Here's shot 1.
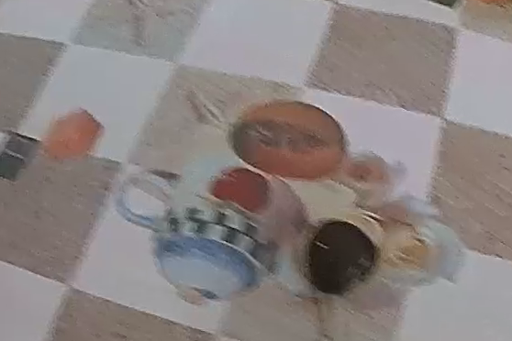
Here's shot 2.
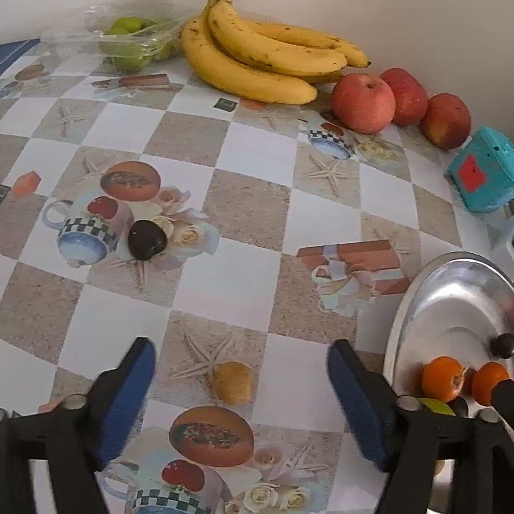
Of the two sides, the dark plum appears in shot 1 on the right.
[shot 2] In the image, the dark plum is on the left.
